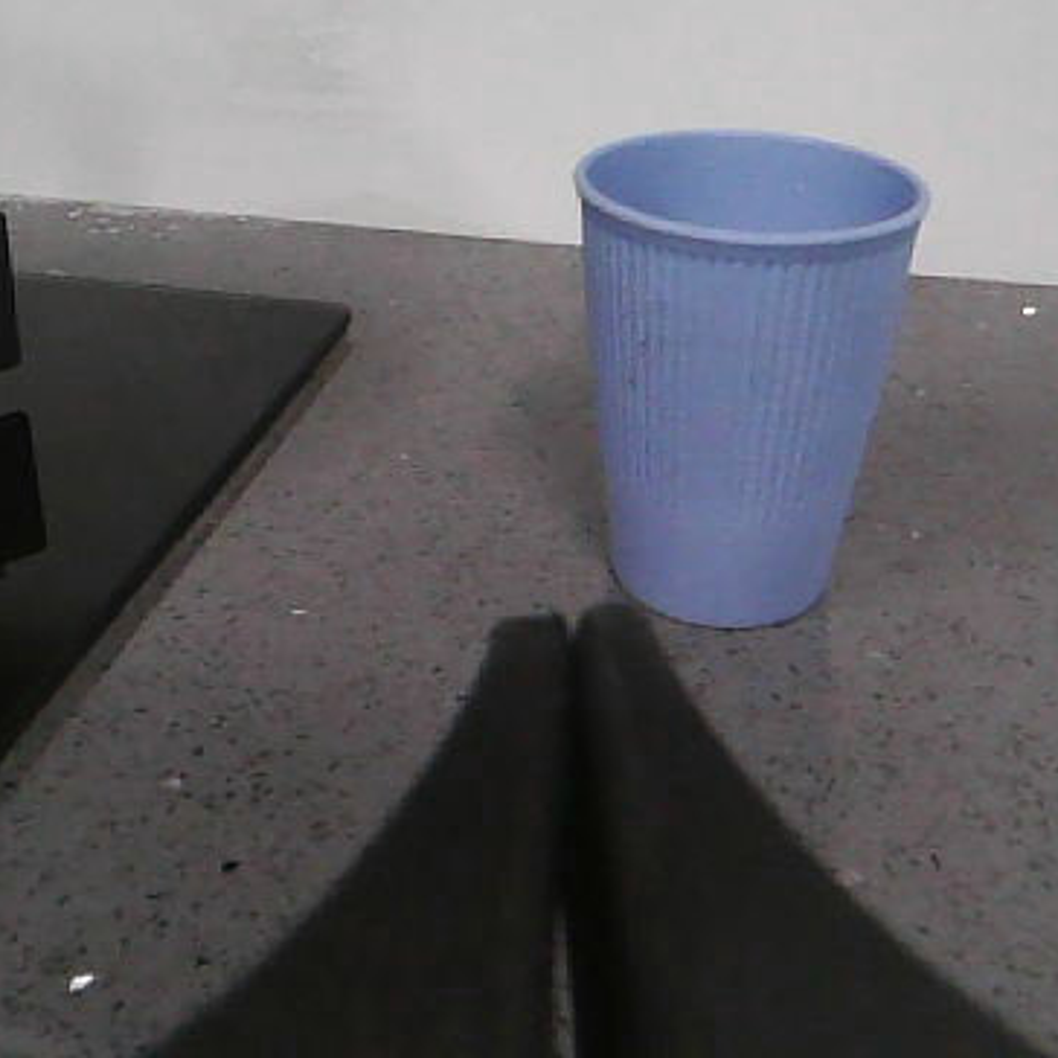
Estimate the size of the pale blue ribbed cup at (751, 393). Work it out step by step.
Real size ≈ 12.4 cm
Endpoints: (751, 132), (751, 623)
Apparent size = 623 - 132 = 491 px
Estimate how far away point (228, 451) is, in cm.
41.3
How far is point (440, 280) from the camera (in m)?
0.553
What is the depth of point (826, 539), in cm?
34.4
